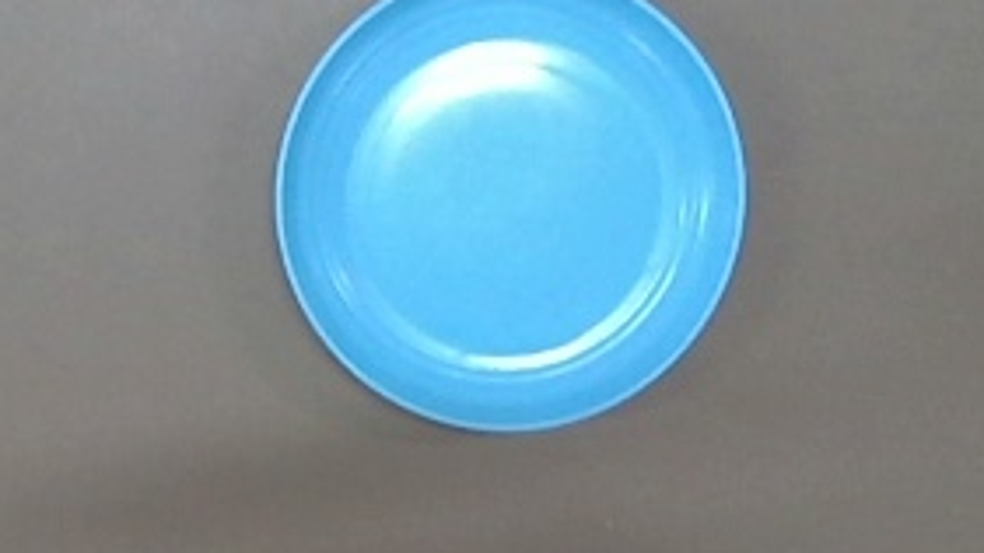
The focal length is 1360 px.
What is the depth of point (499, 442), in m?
0.608
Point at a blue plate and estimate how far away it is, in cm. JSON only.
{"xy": [509, 159], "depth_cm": 58.6}
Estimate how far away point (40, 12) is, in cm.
58.3
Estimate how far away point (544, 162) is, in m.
0.586
